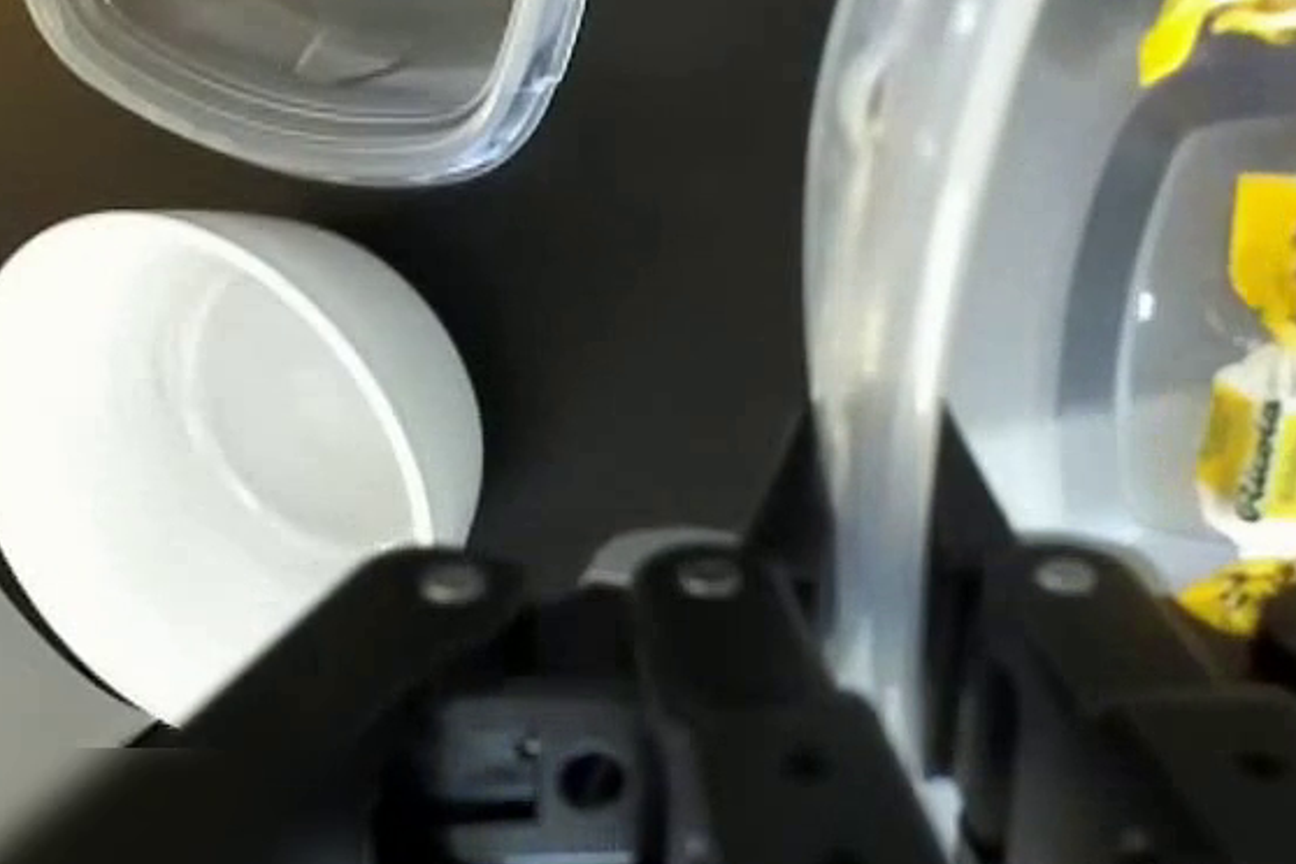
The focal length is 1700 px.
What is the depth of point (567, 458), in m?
0.492
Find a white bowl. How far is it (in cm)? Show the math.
Location: (217, 433)
Opposite edges: (2, 546), (410, 287)
Size in pixels = √((410 − 2)² + (546 − 287)²) = 483 px
True size ≈ 14.4 cm
Depth = focal length × true size / size in pixels = 1700 × 14.4 / 483 = 50.7 cm
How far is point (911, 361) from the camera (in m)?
0.145
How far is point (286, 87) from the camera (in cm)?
45.4
